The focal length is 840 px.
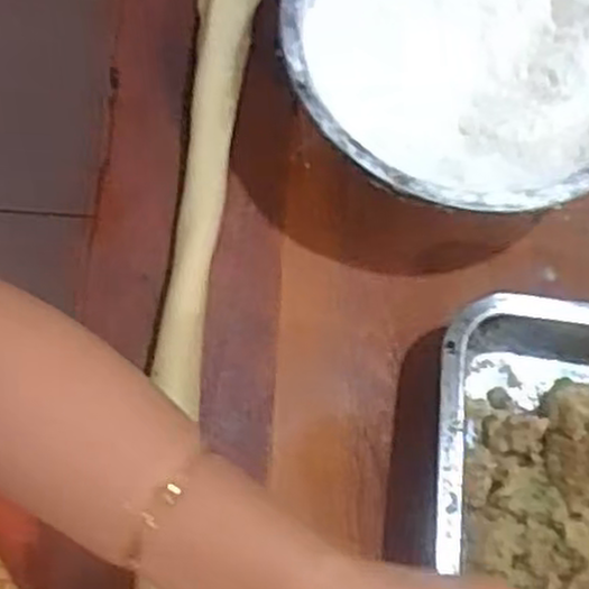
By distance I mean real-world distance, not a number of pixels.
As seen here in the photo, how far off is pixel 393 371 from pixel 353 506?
8.7 cm

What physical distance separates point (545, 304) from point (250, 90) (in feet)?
0.751

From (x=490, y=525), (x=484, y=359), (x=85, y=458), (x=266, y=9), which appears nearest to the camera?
(x=85, y=458)

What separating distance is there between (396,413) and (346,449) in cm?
3.9

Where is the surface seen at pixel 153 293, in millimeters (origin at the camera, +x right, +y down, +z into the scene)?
(-88, -1, 515)

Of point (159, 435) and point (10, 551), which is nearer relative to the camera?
point (159, 435)

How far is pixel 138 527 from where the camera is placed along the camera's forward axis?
35.4 cm

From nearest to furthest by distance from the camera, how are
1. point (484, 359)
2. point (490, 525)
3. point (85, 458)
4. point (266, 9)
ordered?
point (85, 458)
point (490, 525)
point (484, 359)
point (266, 9)

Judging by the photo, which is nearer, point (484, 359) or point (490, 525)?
point (490, 525)

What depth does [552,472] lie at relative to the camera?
0.494 metres

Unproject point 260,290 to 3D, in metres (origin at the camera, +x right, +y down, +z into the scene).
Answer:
(-0.021, -0.002, 0.514)

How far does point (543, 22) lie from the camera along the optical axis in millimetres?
584

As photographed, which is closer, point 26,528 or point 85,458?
point 85,458

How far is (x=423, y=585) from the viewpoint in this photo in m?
0.347

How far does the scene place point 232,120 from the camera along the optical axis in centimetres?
54.8

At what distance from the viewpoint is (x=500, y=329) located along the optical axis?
51.0 centimetres

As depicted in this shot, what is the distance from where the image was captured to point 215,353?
506 millimetres

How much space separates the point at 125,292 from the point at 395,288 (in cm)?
17.0

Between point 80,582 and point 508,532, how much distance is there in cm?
24.9

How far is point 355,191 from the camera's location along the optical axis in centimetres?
55.9

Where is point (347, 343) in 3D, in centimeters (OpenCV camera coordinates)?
(3.1, 3.1, 52.9)

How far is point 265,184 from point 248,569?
275 mm

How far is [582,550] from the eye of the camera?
18.48 inches
